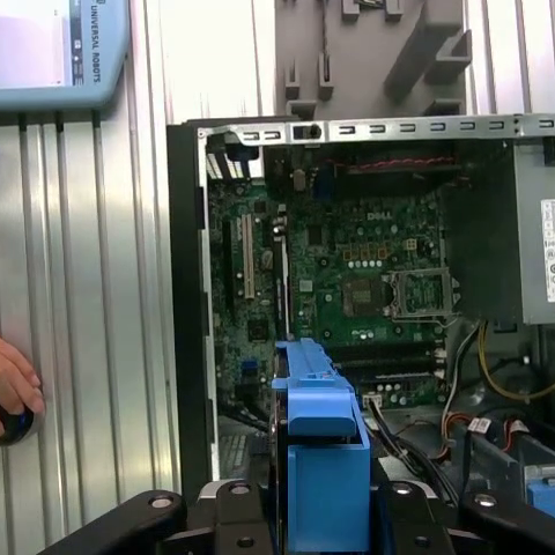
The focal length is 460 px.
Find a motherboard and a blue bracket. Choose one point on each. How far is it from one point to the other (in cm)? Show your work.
Motherboard: at (348, 274), depth ≈ 48.0 cm
Blue bracket: at (327, 471), depth ≈ 12.0 cm
Offset in the image plane ≈ 8.1 cm
Depth offset = 48.0 - 12.0 = 36.0 cm
Straight-line distance = sqrt(offset in the image plane^2 + depth offset^2) = sqrt(8.1^2 + 36.0^2) = 36.9 cm
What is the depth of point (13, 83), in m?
0.466
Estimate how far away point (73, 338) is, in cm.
49.3
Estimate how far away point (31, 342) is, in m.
0.491
